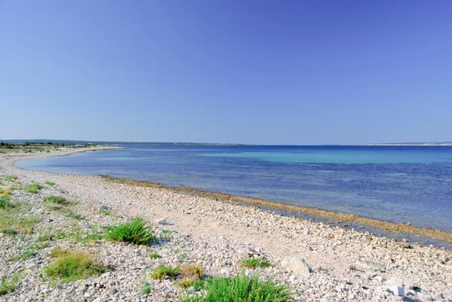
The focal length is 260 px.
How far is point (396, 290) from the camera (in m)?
5.994
